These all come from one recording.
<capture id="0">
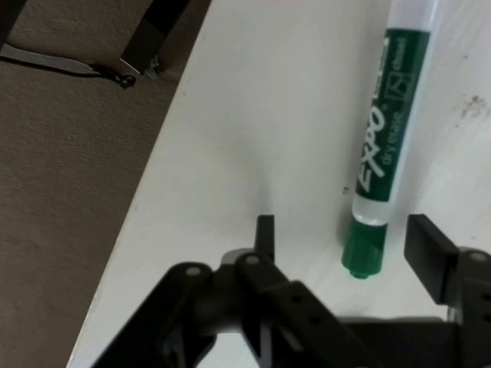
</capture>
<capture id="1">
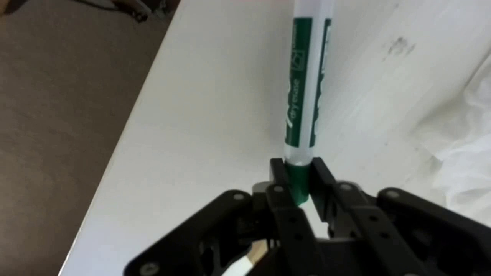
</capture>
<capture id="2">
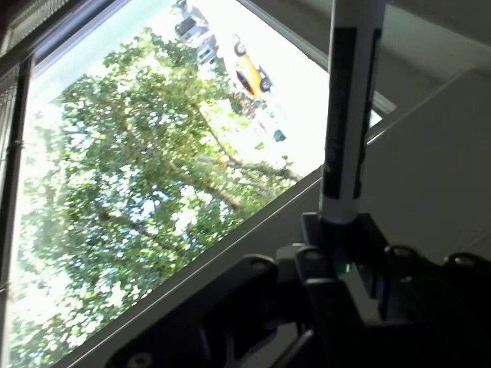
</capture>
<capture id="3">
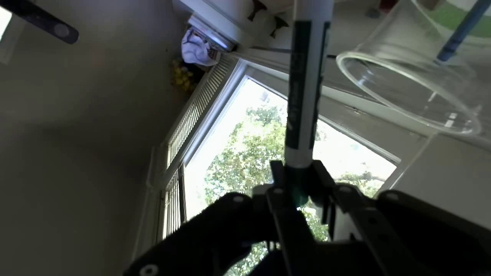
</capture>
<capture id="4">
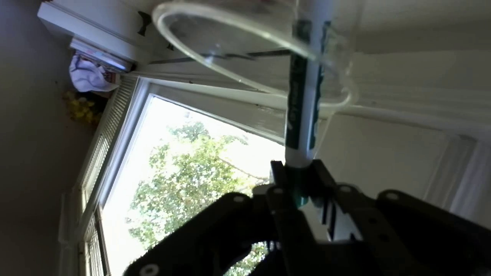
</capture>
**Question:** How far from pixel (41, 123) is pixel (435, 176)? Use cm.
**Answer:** 212.3cm.

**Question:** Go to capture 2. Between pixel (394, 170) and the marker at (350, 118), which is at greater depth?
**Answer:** Pixel (394, 170).

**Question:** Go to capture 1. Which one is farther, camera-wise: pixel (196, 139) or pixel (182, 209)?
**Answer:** Pixel (182, 209).

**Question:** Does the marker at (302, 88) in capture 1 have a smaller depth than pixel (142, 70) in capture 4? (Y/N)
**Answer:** Y.

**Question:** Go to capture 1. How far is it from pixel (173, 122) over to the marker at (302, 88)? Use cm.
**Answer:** 8.9cm.

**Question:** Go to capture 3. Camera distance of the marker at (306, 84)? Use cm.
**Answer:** 12.6cm.

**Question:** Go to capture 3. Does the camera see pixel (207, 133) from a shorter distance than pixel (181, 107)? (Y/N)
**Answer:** Y.

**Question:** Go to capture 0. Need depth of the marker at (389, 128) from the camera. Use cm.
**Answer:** 13.7cm.

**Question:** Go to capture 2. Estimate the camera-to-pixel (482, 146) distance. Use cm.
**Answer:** 27.6cm.

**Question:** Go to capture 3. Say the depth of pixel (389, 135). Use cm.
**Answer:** 48.8cm.

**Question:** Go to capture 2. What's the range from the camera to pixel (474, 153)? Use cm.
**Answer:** 27.7cm.

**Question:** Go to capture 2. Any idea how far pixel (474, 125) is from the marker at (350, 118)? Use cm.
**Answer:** 22.2cm.

